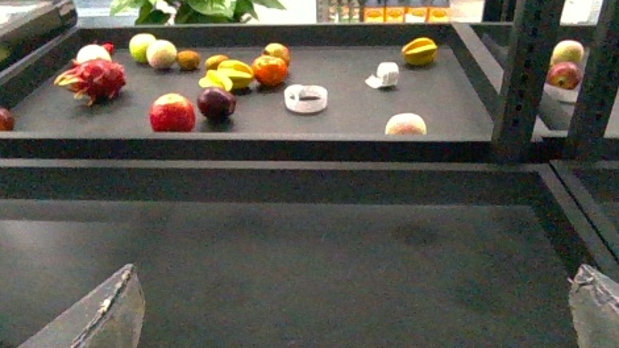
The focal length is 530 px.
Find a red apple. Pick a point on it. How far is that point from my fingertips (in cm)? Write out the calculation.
Where the fingertips would meet: at (344, 278), depth ≈ 10.0 cm
Red apple: at (171, 114), depth ≈ 108.4 cm
Ahead = object depth − fingertip depth = 108.4 − 10.0 = 98.4 cm
Right of the fingertips ≈ -27.9 cm
Down from the fingertips ≈ -11.9 cm
Straight-line distance = √(ahead² + right² + down²) = √(98.4² + (-27.9)² + (-11.9)²) = 103.0 cm
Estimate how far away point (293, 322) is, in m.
0.669
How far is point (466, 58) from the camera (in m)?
1.378
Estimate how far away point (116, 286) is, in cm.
8.7
